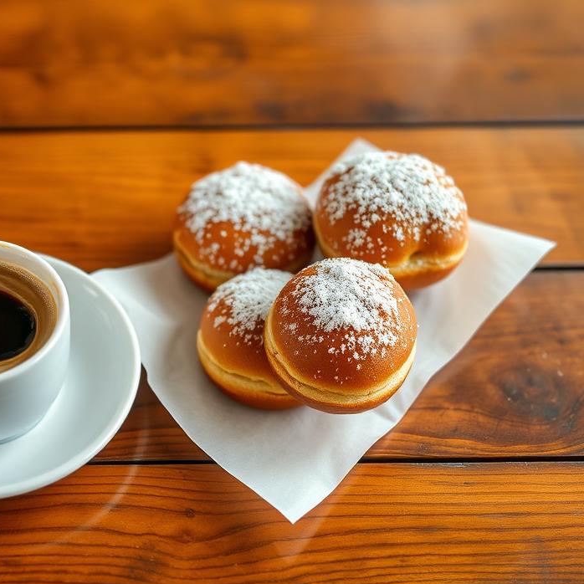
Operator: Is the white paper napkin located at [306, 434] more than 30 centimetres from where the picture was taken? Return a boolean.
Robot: True
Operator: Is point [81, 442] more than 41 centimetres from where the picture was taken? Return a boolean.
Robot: True
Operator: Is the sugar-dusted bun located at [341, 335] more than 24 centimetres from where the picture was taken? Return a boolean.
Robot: True
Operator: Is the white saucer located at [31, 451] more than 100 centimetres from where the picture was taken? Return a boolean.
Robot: False
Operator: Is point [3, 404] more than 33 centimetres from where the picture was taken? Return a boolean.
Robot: True
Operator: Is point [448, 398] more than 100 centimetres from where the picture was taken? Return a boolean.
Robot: False
